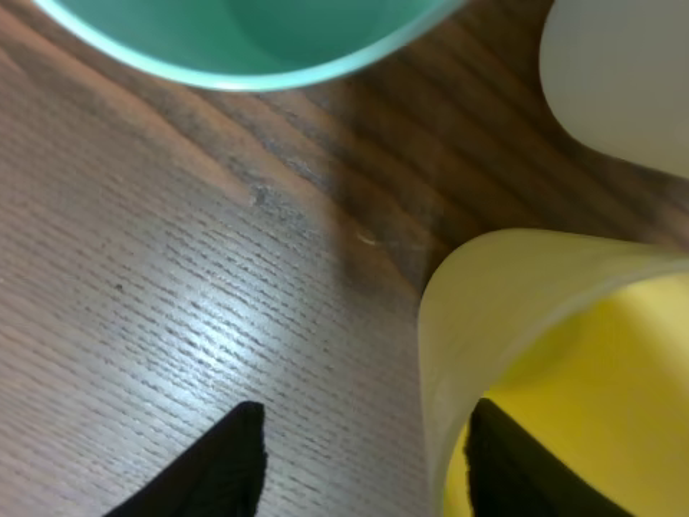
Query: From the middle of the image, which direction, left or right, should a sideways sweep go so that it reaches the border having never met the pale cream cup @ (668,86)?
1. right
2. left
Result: 2
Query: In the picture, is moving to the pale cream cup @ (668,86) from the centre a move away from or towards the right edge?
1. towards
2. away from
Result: 1
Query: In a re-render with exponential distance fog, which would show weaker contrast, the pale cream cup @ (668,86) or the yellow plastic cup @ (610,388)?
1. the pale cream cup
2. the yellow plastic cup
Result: 2
